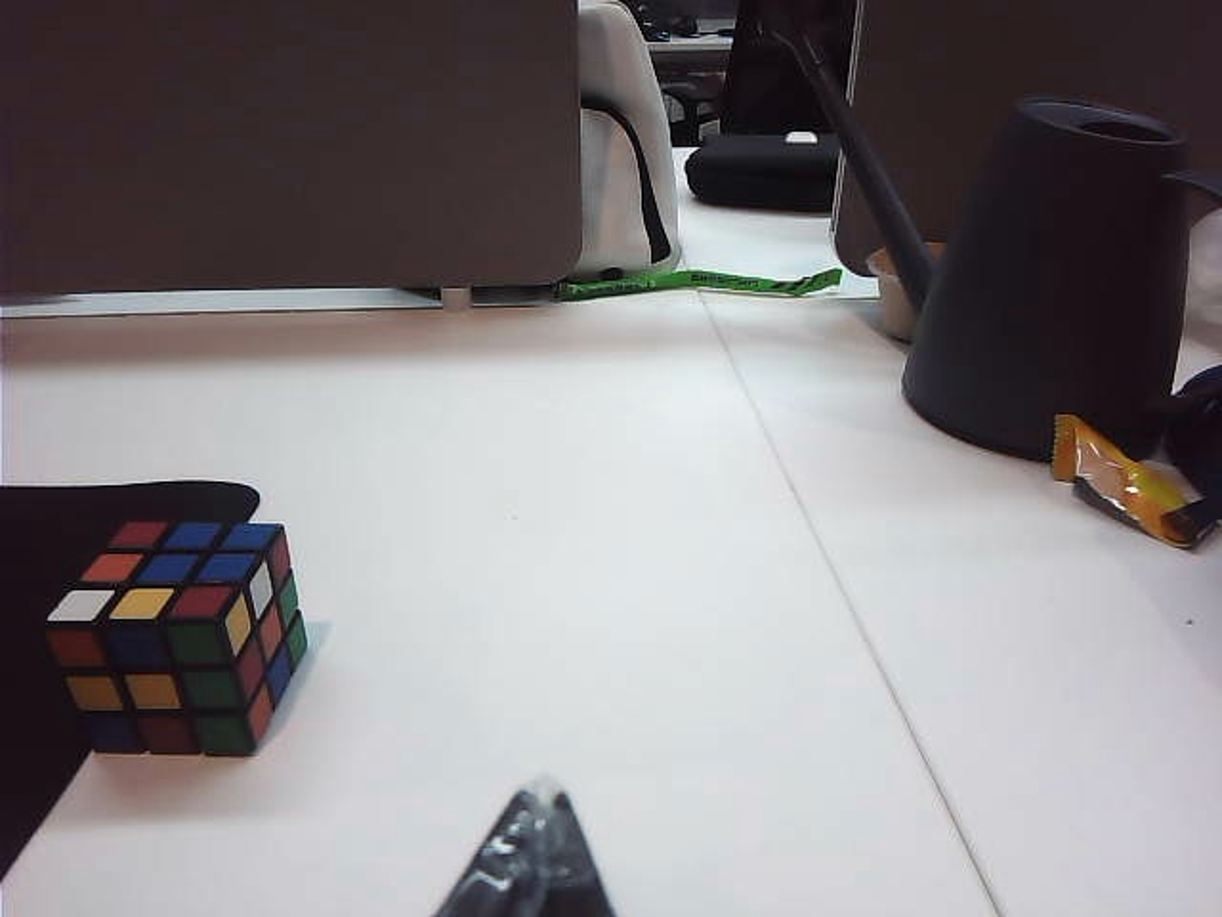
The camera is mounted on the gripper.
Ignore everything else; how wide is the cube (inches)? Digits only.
3.4

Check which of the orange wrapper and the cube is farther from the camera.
orange wrapper

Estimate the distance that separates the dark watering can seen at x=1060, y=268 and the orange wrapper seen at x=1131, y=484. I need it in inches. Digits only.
4.5

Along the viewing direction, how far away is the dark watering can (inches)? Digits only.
17.6

